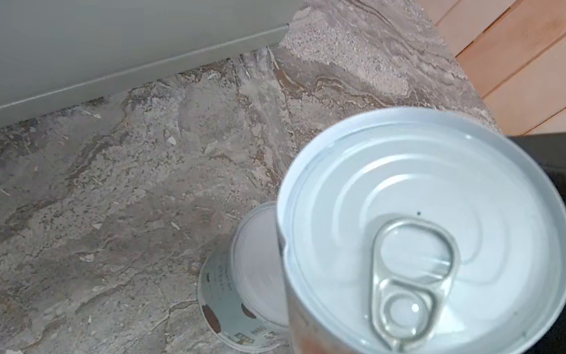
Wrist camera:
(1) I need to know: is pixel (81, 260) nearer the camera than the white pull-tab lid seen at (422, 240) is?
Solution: No.
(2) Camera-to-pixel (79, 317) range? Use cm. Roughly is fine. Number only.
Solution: 27
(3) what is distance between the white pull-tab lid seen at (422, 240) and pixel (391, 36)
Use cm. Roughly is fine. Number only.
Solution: 44
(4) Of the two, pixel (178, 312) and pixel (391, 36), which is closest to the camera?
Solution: pixel (178, 312)
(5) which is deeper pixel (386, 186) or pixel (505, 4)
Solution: pixel (505, 4)
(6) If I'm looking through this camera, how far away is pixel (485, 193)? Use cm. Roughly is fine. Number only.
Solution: 12
